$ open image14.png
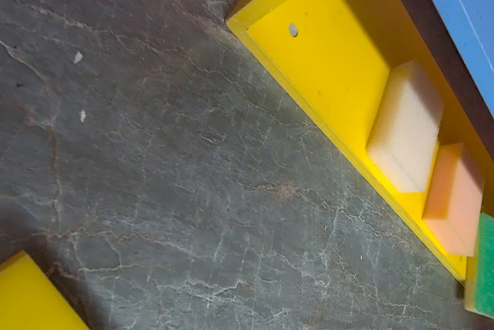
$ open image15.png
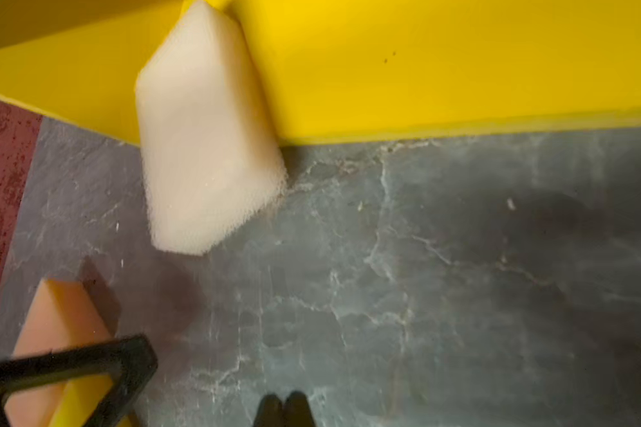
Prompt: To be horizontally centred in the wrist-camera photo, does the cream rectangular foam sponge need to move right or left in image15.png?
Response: Right.

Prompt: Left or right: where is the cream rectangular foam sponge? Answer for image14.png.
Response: Right.

